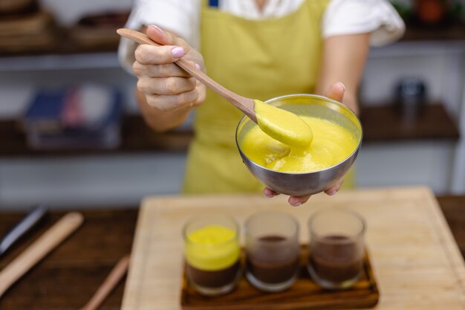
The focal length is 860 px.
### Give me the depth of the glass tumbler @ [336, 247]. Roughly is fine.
About 44in

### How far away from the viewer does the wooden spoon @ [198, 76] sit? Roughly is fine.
About 39in

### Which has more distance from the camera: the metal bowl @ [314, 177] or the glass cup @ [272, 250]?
The glass cup

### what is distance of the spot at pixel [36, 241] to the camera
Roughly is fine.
About 51in

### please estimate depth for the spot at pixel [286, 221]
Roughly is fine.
About 45in

